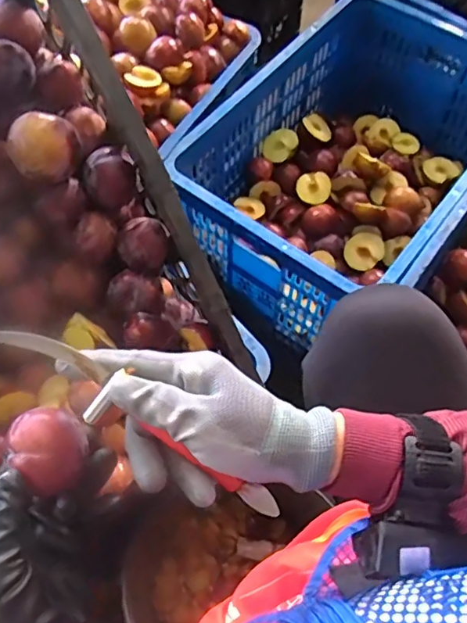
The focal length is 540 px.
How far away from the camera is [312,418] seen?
336 mm

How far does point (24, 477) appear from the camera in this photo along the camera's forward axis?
313 millimetres

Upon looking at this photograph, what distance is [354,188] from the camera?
3.177ft

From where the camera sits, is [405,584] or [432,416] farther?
[432,416]

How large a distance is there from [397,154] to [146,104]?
17.95 inches

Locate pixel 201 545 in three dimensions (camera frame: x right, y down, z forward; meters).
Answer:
(-0.042, 0.310, 0.686)

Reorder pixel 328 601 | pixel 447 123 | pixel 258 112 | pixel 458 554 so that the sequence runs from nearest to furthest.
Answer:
pixel 328 601
pixel 458 554
pixel 258 112
pixel 447 123

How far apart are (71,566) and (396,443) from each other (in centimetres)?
21.8

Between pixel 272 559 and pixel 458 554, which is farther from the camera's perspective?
pixel 272 559

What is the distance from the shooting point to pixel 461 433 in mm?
328

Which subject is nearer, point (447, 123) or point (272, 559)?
point (272, 559)

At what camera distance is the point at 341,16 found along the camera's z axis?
105.4cm

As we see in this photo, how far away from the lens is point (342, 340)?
48.8 cm

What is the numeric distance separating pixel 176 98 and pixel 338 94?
445 millimetres

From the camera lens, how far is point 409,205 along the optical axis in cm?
97.3

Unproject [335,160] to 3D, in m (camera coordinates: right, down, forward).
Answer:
(0.177, -0.256, 0.991)

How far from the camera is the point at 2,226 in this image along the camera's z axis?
1.723 ft

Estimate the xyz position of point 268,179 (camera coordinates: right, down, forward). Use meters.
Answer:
(0.060, -0.225, 0.985)

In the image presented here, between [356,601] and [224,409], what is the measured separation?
0.425ft

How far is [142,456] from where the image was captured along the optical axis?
1.039 ft

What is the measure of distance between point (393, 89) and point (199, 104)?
0.448 m

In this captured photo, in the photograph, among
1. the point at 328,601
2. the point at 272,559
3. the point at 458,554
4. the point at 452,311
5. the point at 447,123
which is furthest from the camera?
the point at 447,123

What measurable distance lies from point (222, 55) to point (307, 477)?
2.510ft
